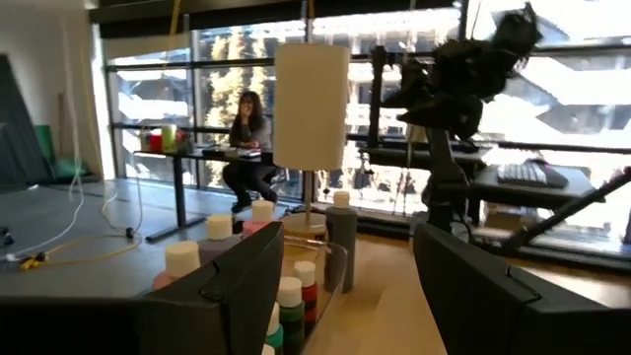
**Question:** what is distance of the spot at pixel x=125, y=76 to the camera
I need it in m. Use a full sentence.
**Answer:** The distance from the camera to the spot at pixel x=125, y=76 is 4.24 m.

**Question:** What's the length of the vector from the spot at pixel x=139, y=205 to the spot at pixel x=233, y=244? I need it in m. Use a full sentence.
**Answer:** The Euclidean distance from the spot at pixel x=139, y=205 to the spot at pixel x=233, y=244 measures 3.81 m.

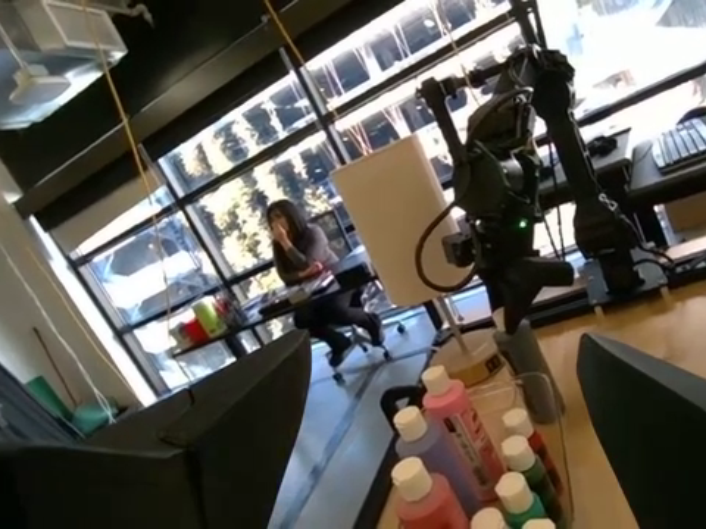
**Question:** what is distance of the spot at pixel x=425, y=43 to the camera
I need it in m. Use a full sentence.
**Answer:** The distance from the camera to the spot at pixel x=425, y=43 is 3.24 m.

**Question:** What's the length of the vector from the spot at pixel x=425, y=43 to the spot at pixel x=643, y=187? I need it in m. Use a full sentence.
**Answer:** The Euclidean distance from the spot at pixel x=425, y=43 to the spot at pixel x=643, y=187 measures 2.58 m.

